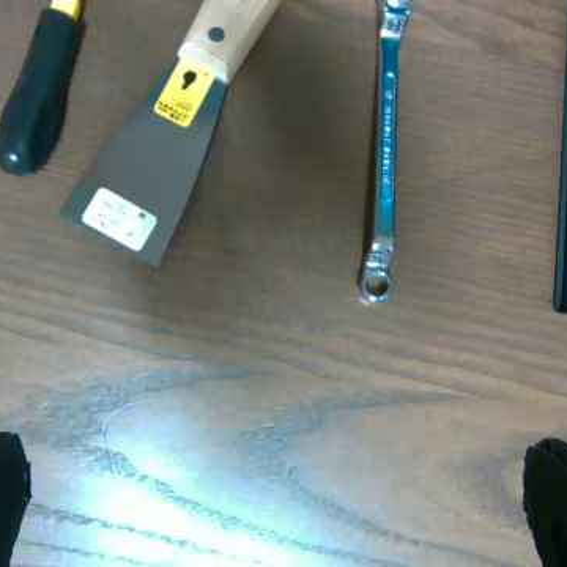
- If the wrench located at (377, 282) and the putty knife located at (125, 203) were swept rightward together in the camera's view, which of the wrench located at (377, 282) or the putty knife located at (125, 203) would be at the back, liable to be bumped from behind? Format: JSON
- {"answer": "the putty knife"}
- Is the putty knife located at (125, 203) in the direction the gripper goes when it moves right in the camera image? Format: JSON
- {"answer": "no"}
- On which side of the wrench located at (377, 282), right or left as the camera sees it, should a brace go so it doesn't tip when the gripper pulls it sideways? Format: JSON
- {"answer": "left"}
